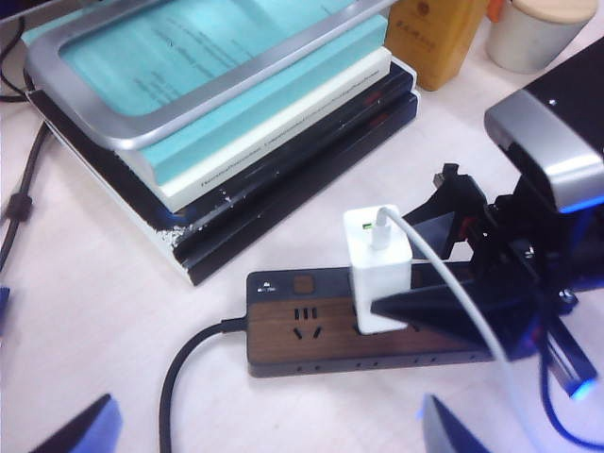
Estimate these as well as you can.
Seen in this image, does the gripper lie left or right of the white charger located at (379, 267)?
Left.
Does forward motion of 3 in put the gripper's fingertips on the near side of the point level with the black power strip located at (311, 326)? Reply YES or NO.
YES.
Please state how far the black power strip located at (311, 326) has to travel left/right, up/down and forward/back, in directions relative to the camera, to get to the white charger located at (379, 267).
Right: 1.4 in, then up: 1.9 in, then back: 3.0 in.
